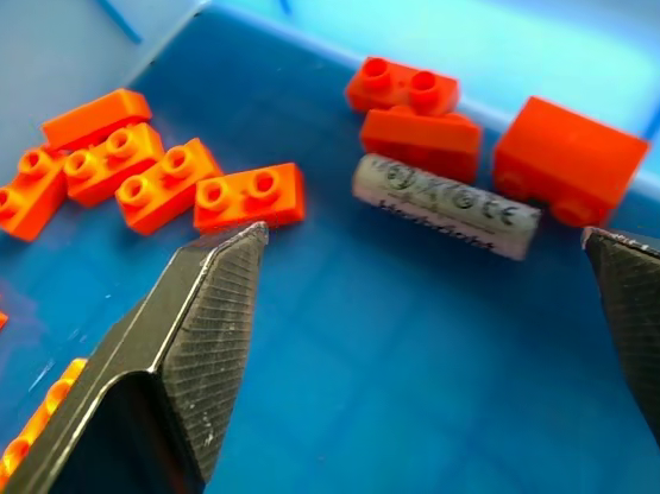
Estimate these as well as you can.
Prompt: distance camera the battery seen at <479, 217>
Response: Somewhere near 12.3 cm.

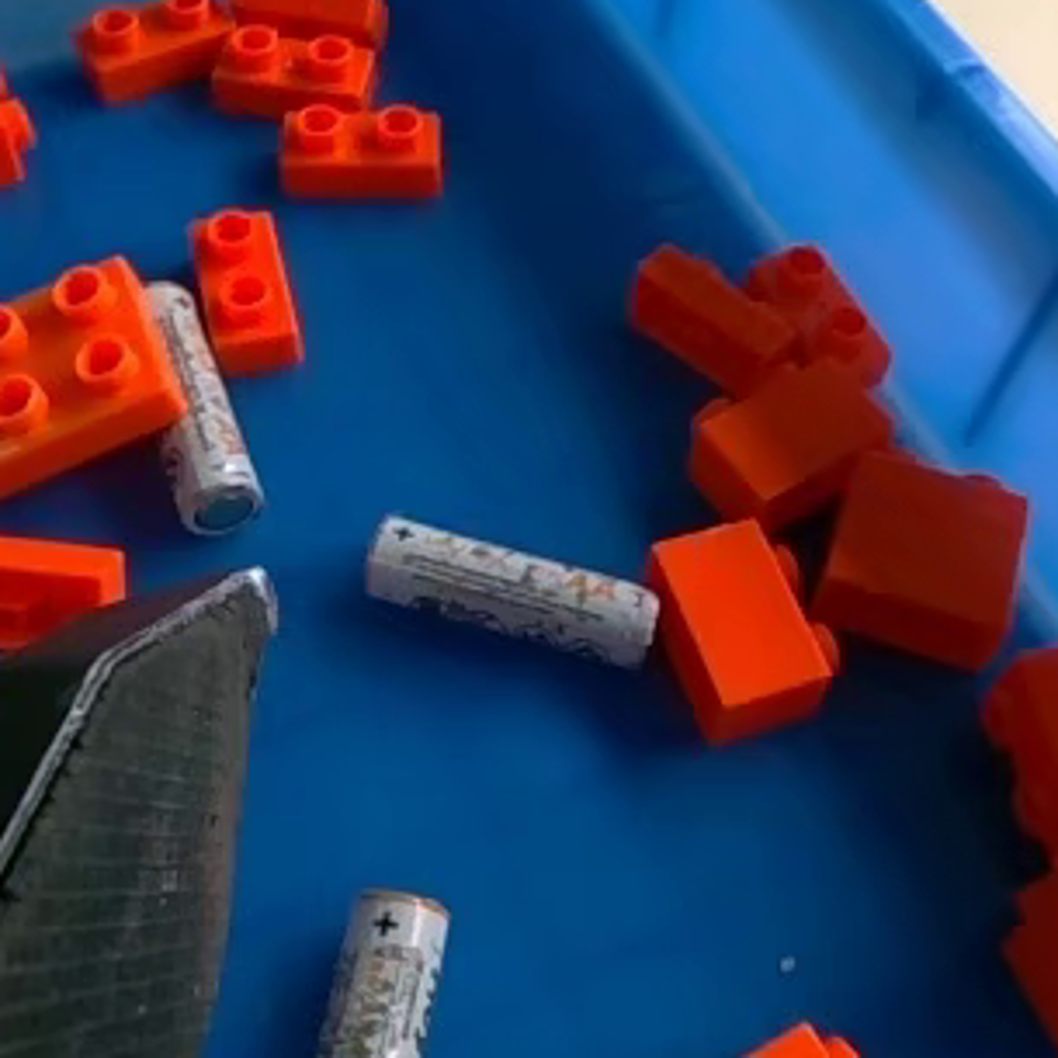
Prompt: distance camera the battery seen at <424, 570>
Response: Somewhere near 21.0 cm.

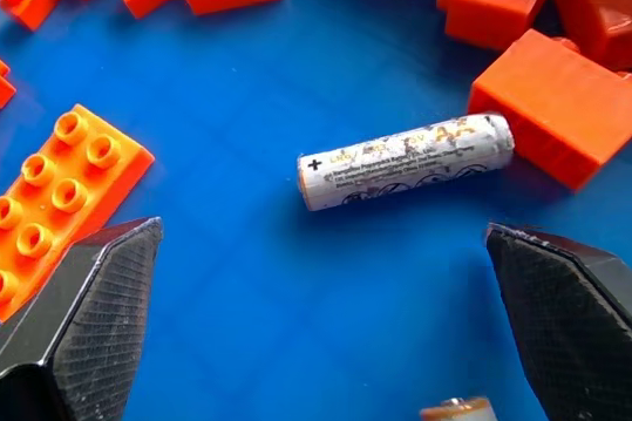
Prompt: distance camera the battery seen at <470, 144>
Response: Somewhere near 10.0 cm.

